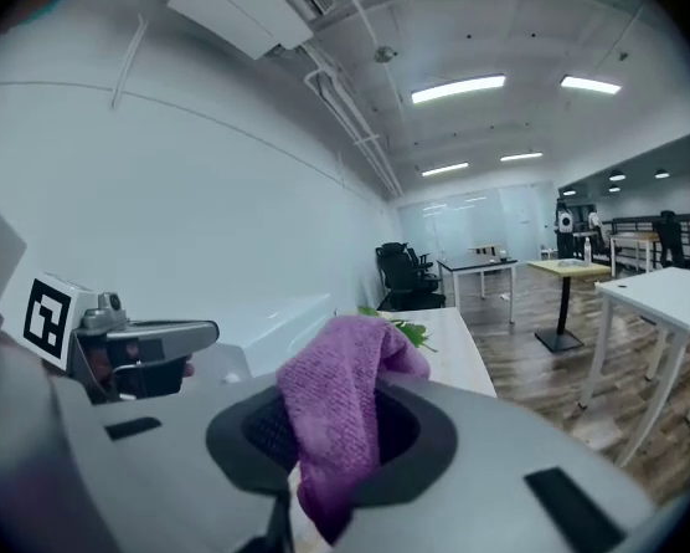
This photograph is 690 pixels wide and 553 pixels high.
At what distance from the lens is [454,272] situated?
198.4 cm

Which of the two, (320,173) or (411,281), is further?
(411,281)

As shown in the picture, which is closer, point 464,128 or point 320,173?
point 320,173

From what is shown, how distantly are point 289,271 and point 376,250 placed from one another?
8.487 ft

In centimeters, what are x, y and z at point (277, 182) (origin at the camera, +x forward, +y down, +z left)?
(139.4, -78.5, 55.3)

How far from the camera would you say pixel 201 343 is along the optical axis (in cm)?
14.5

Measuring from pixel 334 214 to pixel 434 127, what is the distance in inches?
143.42

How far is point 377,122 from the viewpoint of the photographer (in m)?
3.165

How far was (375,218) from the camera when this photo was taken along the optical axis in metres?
4.036

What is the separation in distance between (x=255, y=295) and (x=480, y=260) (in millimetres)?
2584

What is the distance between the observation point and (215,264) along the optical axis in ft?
2.890

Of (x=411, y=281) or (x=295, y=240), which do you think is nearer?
(x=295, y=240)

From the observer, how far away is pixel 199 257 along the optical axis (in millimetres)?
799

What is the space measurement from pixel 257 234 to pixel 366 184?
333.5cm

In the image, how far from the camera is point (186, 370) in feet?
0.517

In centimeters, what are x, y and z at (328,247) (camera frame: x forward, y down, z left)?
(203.7, -31.5, 18.4)

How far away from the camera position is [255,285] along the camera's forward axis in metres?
1.117

